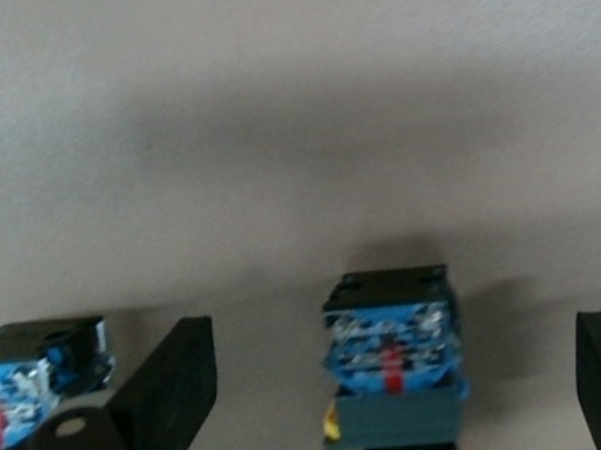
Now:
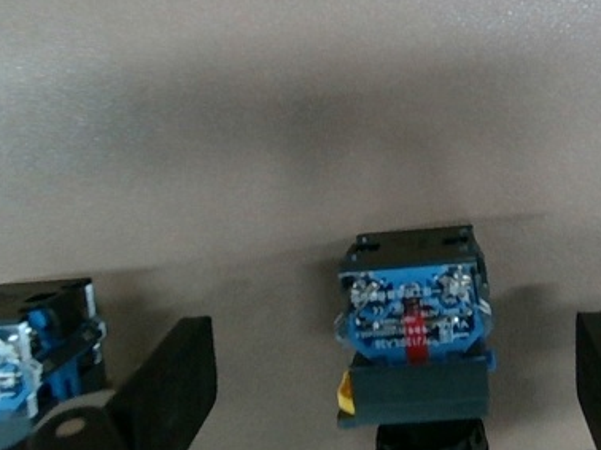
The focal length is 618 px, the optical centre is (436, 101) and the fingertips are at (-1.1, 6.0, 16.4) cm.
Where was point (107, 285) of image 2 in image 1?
[116, 322]
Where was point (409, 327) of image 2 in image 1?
[386, 360]
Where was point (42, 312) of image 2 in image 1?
[58, 349]
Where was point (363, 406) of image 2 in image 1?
[347, 432]
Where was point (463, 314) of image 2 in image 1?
[435, 347]
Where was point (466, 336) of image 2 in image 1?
[438, 367]
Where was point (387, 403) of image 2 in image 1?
[368, 429]
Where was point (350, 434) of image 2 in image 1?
out of view
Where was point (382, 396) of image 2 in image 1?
[364, 423]
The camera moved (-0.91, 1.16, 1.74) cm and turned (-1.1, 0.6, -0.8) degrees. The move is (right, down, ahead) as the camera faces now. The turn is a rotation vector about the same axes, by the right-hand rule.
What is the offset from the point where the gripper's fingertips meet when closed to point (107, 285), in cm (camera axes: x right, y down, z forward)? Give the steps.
In image 1: (116, 322)
Lens distortion: small, but the point shifts too little to triangulate reliably
Depth ≈ 17.8 cm
Right of the camera ≈ -9.6 cm
Down from the camera ≈ 5.4 cm
From the fingertips = (right, down, depth) − fingertips = (-9.6, 5.4, 17.8) − (-1.1, 6.0, 16.4) = (-8.5, -0.6, 1.4) cm
Between the fingers? no
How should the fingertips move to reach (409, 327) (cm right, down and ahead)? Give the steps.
In image 1: (386, 360)
Lens distortion: small
With the camera's turn undone = (386, 360) rotated by (1.1, -0.6, 0.8) degrees = (376, 346)
Shift in x = 376 − 409 = -33 px
Pixels from centre = 376 − 436 = -60 px
Depth = (focal length × move right − pixels from centre × move ahead) / shift = (618 × (-0.91) − (-60) × 1.74) / (-33) = (-562.38 − (-104.4)) / (-33) = -457.98 / (-33) = 13.9 cm
Right of the camera = (x − centre x) × depth / focal length = (409 − 436) × 13.9 / 618 = -0.6 cm
Down from the camera = (y − centre y) × depth / focal length = (327 − 101) × 13.9 / 618 = 5.1 cm
From the fingertips = (right, down, depth) − fingertips = (-0.6, 5.1, 13.9) − (-1.1, 6.0, 16.4) = (0.5, -0.9, -2.5) cm
Between the fingers? maybe
